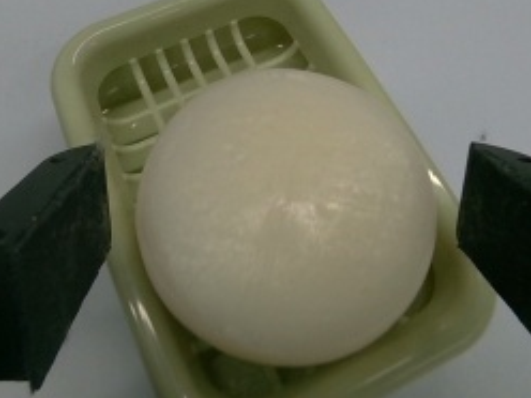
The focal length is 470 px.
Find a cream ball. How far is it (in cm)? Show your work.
Location: (287, 210)
Opposite edges: (144, 170), (426, 264)
Size in the image = √((426 − 144)² + (264 − 170)²) = 297 px
Actual size ≈ 6.4 cm
Depth = focal length × actual size ÷ size in the image = 470 × 6.4 ÷ 297 = 10.1 cm
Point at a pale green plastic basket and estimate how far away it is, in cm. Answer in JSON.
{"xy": [247, 22], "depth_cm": 15.2}
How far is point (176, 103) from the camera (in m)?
0.15
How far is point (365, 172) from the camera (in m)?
0.10
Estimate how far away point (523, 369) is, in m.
0.13
